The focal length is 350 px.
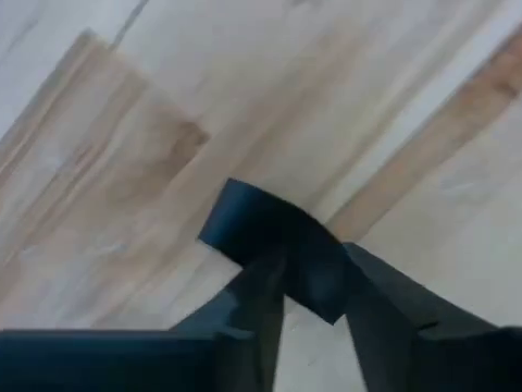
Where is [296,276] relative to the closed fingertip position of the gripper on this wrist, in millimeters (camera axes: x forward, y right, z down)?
(2, -6, 6)

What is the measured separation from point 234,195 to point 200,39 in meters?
0.045

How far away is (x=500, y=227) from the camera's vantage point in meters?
0.113

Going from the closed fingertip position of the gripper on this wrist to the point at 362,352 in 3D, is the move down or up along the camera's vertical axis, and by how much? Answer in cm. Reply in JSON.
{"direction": "down", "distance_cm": 1.8}

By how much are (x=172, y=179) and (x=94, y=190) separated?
0.024m

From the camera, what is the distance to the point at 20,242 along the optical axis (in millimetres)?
114

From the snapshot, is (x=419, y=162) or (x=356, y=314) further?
(x=419, y=162)

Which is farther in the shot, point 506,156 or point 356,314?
point 506,156

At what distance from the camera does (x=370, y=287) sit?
0.076 meters

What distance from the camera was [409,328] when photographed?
59 mm

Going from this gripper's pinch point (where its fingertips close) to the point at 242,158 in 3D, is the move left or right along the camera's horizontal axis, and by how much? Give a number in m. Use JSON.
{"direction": "left", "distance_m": 0.023}

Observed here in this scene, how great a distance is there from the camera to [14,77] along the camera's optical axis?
0.102m

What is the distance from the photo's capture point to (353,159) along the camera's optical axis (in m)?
0.107

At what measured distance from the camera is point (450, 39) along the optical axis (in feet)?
0.321

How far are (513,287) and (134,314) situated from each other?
132mm

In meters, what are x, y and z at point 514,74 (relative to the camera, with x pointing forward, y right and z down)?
(0.100, 0.076, -0.036)

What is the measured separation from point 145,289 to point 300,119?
7.4 cm

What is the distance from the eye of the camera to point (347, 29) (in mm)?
98

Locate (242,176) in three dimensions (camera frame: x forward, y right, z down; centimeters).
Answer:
(10.8, -0.6, -0.6)

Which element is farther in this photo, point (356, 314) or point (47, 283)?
point (47, 283)

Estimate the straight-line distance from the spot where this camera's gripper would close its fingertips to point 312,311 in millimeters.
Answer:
22

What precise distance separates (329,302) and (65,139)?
95 millimetres

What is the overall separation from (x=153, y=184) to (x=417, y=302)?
80mm

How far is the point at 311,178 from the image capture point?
0.109 metres

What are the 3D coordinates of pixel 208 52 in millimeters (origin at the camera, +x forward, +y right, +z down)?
(99, -15, -40)
